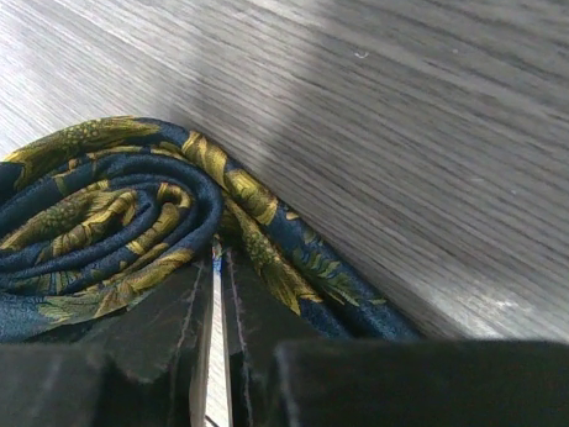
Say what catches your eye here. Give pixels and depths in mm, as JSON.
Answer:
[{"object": "small coil", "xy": [80, 222], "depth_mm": 122}]

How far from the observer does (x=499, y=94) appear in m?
0.077

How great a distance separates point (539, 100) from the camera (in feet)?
0.242

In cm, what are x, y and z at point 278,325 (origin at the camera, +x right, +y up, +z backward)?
(-0.1, -1.8, -8.8)

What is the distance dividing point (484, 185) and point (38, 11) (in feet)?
0.419

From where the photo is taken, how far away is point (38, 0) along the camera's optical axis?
0.459ft

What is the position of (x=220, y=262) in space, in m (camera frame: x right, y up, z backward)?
(-0.016, -0.012, -0.130)

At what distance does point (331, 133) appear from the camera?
102mm

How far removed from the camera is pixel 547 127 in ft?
0.249

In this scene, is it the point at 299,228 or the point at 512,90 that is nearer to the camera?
the point at 512,90

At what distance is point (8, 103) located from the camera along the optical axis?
8.07 inches

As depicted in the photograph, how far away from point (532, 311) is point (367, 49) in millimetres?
54

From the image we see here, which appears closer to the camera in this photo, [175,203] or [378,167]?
[378,167]

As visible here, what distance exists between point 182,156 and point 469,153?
2.77 inches

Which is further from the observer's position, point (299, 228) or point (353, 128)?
point (299, 228)

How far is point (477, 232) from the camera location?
9.5 centimetres

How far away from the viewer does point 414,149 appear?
9.2 centimetres

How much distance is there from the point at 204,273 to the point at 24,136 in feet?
0.472
